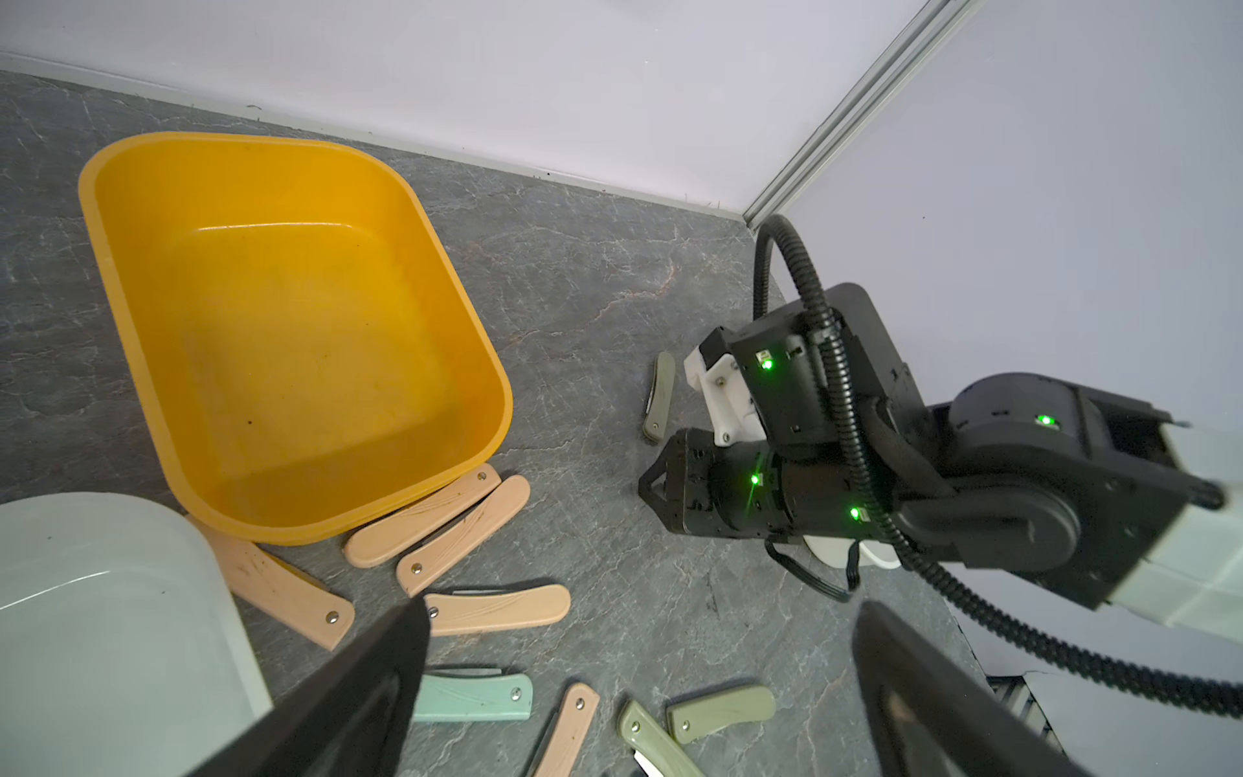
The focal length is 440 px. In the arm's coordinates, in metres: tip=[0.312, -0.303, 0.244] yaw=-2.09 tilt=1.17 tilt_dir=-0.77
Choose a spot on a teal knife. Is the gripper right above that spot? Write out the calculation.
Teal knife: pixel (472, 696)
Going straight down, the gripper lands at: (429, 689)
Error right in the picture ≈ 0.023 m
Error up in the picture ≈ -0.003 m
Picture right, in the arm's axes = (cos(yaw), sin(yaw)) = (cos(-2.09), sin(-2.09)) = (-0.496, -0.868)
Picture up, in the arm's axes = (-sin(yaw), cos(yaw)) = (0.868, -0.496)
Move = error right * picture right + error up * picture up = 0.023 * (-0.496, -0.868) + (-0.003) * (0.868, -0.496) = (-0.014, -0.018) m
New position = tip + move = (0.312, -0.303) + (-0.014, -0.018) = (0.298, -0.321) m
Length of the move = sqrt((-0.014)^2 + (-0.018)^2) = 0.023 m
Lined up (within 0.02 m)? 0.023 >= 0.02, so no
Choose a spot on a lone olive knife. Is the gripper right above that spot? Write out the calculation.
Lone olive knife: pixel (660, 397)
Going straight down, the gripper lands at: (429, 689)
Error right in the picture ≈ 0.163 m
Error up in the picture ≈ 0.239 m
Picture right, in the arm's axes = (cos(yaw), sin(yaw)) = (cos(-2.09), sin(-2.09)) = (-0.496, -0.868)
Picture up, in the arm's axes = (-sin(yaw), cos(yaw)) = (0.868, -0.496)
Move = error right * picture right + error up * picture up = 0.163 * (-0.496, -0.868) + 0.239 * (0.868, -0.496) = (0.127, -0.260) m
New position = tip + move = (0.312, -0.303) + (0.127, -0.260) = (0.439, -0.563) m
Length of the move = sqrt(0.127^2 + (-0.260)^2) = 0.289 m
Lined up (within 0.02 m)? 0.289 >= 0.02, so no
